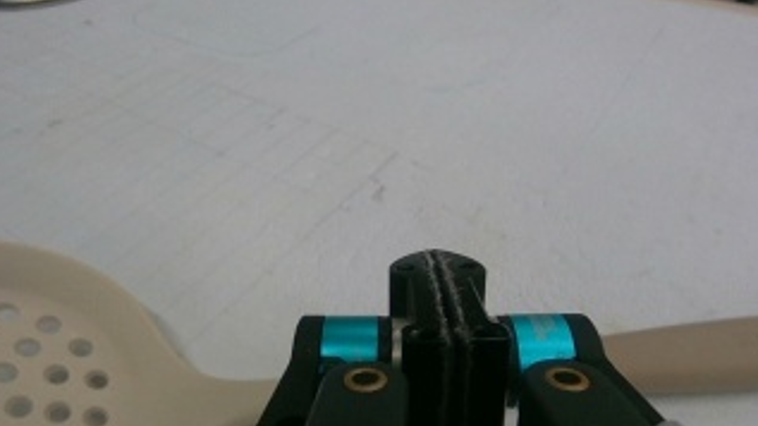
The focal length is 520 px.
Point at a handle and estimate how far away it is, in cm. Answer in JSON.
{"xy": [732, 350], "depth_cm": 15.9}
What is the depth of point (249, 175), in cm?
25.4
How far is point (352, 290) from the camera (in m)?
0.203
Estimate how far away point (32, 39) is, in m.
0.374
